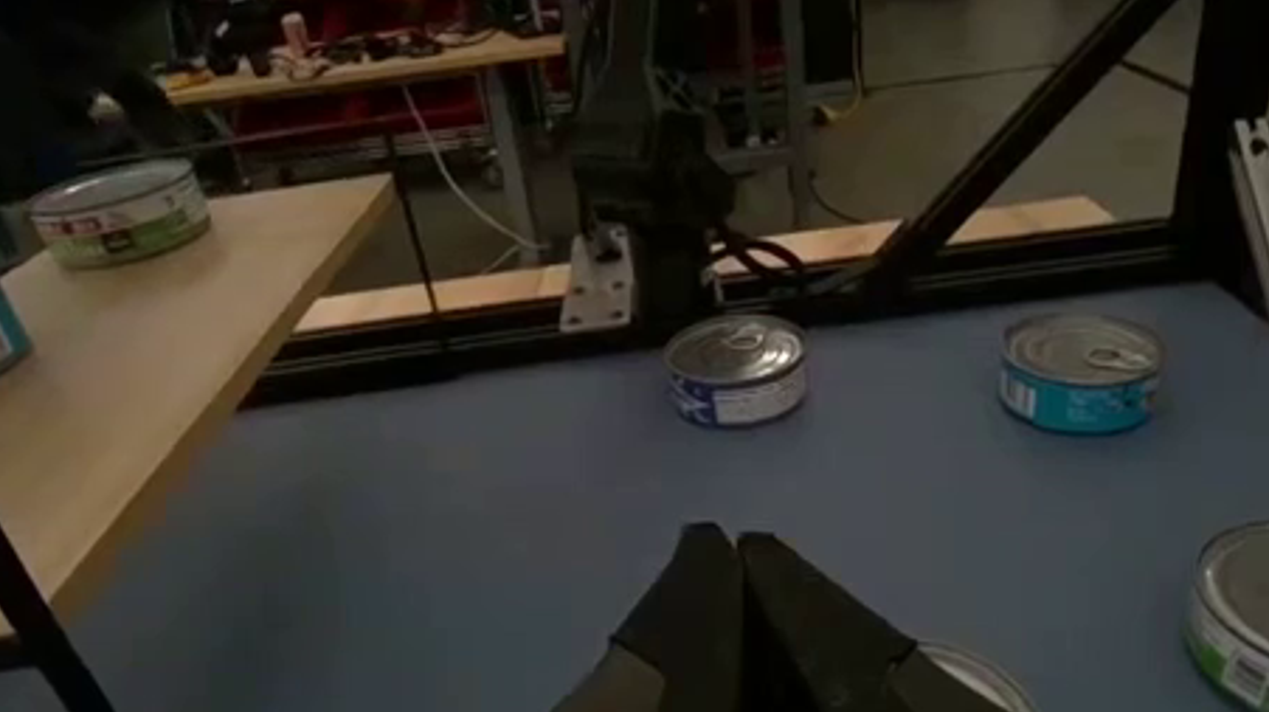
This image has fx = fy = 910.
Question: Tell me the width of the green-labelled tin at (x=119, y=215) in the real world. (in m)
Answer: 0.049 m.

Question: Compute the depth of the blue-labelled tin at (x=1084, y=358) in camera coordinates. (in m)
Answer: 0.492 m.

Question: Between the green-labelled tin at (x=119, y=215) and the blue-labelled tin at (x=1084, y=358), how far is it, in m?
Answer: 0.514 m.

